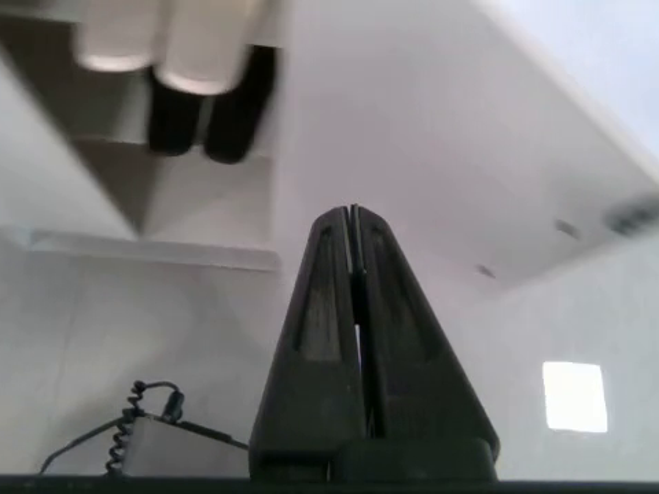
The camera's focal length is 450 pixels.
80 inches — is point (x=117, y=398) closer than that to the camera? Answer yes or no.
yes
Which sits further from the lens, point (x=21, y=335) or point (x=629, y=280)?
point (x=629, y=280)
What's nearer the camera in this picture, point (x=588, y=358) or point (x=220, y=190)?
point (x=220, y=190)
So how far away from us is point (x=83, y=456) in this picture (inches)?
35.5 inches
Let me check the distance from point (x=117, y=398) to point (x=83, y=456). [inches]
4.9 inches
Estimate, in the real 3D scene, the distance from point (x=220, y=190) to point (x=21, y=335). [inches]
21.2 inches
